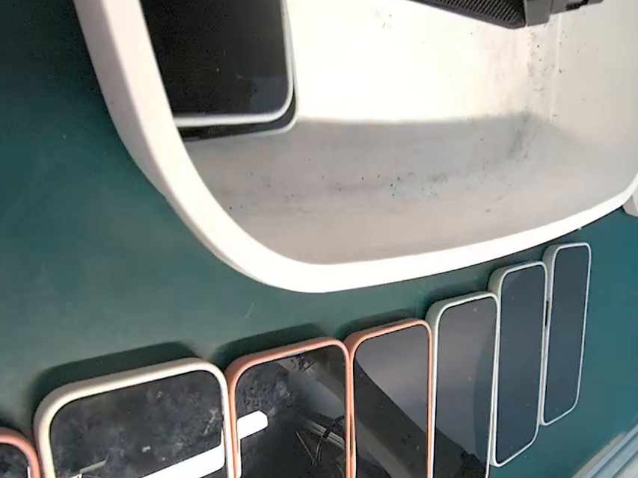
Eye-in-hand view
If I'm looking through this camera, how far away is pixel x=565, y=275?
(A) 96.9 cm
(B) 20.1 cm
(C) 213.0 cm
(D) 44.1 cm
Answer: (D) 44.1 cm
Where along the depth axis is pixel x=6, y=284, counting from the camera?
(A) 34.6 cm
(B) 17.5 cm
Answer: (B) 17.5 cm
Depth check: which is nearer the camera, pixel x=459, y=148 or pixel x=241, y=93?
(A) pixel x=241, y=93
(B) pixel x=459, y=148
Answer: (A) pixel x=241, y=93
distance from camera to pixel x=419, y=390?
(A) 19.5 cm
(B) 52.0 cm
(C) 31.8 cm
Answer: (C) 31.8 cm
